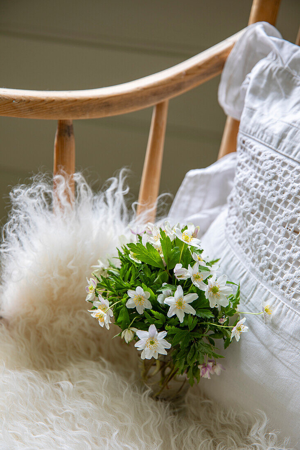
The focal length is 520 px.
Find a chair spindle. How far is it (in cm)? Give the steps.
Pixel: (153, 161)
Opposite edges: (147, 219), (161, 102)
Size in the image = sqrt((161 - 147)^2 + (219 - 102)^2) = 118 px
Physical size: about 17.5 cm
Depth = focal length * physical size / size in the image = 520 * 17.5 / 118 = 77.1 cm
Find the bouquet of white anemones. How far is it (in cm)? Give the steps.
Pixel: (168, 306)
Opposite edges: (137, 234), (204, 377)
Size in the image = sqrt((204 - 137)^2 + (377 - 234)^2) = 158 px
Physical size: about 15.7 cm
Depth = focal length * physical size / size in the image = 520 * 15.7 / 158 = 51.7 cm
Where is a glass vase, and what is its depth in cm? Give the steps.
Pixel: (164, 379)
Opposite edges: (147, 359), (183, 403)
Size in the image = sqrt((183 - 147)^2 + (403 - 359)^2) = 57 px
Physical size: about 6.3 cm
Depth = focal length * physical size / size in the image = 520 * 6.3 / 57 = 57.5 cm
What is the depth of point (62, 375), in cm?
56.4
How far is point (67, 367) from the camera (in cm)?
57.8
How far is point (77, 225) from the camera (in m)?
0.622
